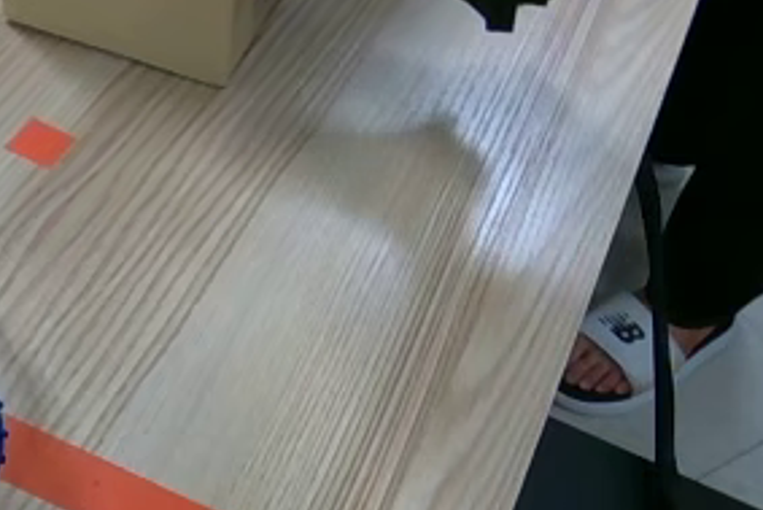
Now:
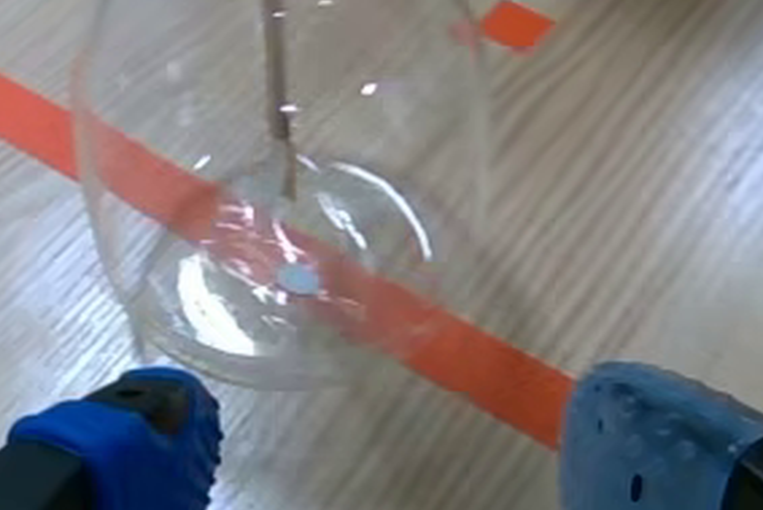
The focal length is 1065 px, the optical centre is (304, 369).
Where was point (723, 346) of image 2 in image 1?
[198, 408]
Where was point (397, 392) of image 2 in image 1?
out of view
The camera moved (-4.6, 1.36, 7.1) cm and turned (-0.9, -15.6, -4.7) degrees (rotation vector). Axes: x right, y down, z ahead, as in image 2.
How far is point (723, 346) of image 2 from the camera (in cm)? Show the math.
In image 1: (198, 408)
Lens distortion: small
Without the rotation = (198, 408) rotated by (0.9, 15.6, 4.7) degrees = (488, 395)
Parallax in x = 488 - 723 = -235 px
Pixels from centre = 488 - 304 = 184 px
Depth = (focal length * move right - pixels from centre * move ahead) / parallax = (1065 * (-4.6) - 184 * 7.1) / (-235) = (-4899 - 1306.4) / (-235) = -6205.4 / (-235) = 26.4 cm
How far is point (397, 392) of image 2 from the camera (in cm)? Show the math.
In image 1: out of view, so can't triangulate
Estimated depth ~ 25.8 cm
